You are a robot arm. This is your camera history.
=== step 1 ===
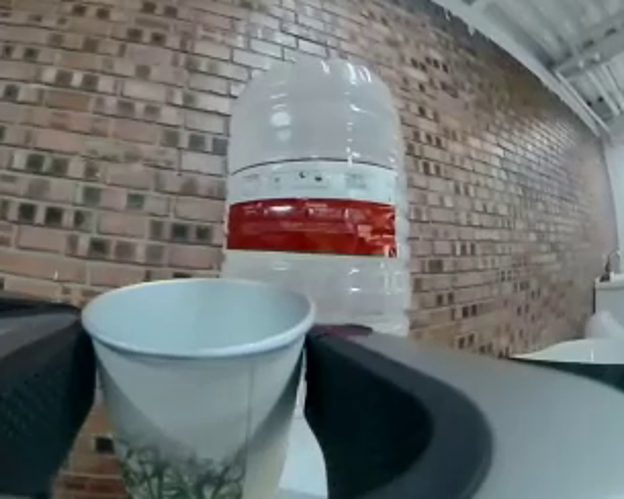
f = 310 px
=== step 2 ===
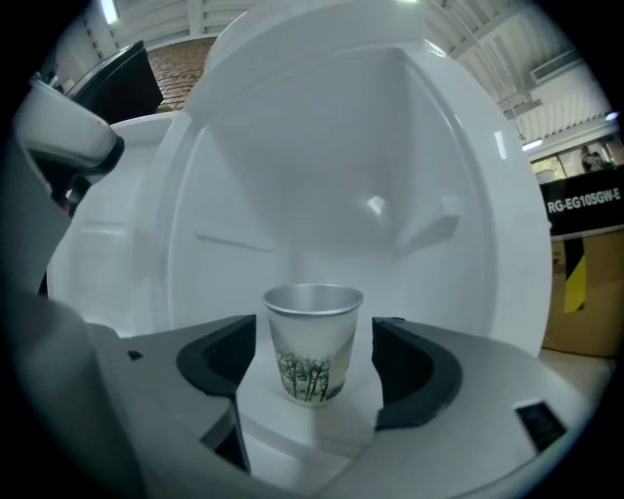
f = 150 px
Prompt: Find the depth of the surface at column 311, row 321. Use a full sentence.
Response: The range from the camera to the surface at column 311, row 321 is 6 centimeters.

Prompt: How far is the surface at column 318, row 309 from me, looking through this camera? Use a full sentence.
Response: The surface at column 318, row 309 lies at roughly 10 centimeters from the camera.

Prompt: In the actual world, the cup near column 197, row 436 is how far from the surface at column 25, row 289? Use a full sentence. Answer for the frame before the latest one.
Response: As the crow flies, the cup near column 197, row 436 to the surface at column 25, row 289 is 70 centimeters.

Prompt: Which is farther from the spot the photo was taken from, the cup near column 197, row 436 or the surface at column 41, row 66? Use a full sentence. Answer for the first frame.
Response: Of the cup near column 197, row 436 and the surface at column 41, row 66, the one sitting further away is the surface at column 41, row 66.

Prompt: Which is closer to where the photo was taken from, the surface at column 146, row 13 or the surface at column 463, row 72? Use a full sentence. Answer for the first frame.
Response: Between the surface at column 146, row 13 and the surface at column 463, row 72, the lens is nearest to the surface at column 146, row 13.

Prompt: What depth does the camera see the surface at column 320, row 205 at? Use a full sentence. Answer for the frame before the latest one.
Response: From where the picture was taken, the surface at column 320, row 205 is about 31 centimeters away.

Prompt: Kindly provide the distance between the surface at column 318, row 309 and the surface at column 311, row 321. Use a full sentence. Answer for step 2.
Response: The vector from the surface at column 318, row 309 to the surface at column 311, row 321 has a length of 5 centimeters.

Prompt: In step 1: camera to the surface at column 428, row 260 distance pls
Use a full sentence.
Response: The surface at column 428, row 260 has a depth from the camera of 115 centimeters.

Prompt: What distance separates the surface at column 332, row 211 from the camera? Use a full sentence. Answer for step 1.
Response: The distance between the lens and the surface at column 332, row 211 is 31 centimeters.

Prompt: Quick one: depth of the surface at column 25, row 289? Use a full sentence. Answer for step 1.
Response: The picture puts the surface at column 25, row 289 at a depth of 48 centimeters.

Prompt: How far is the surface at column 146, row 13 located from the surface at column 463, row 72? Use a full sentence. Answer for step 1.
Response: The vector from the surface at column 146, row 13 to the surface at column 463, row 72 has a length of 151 centimeters.

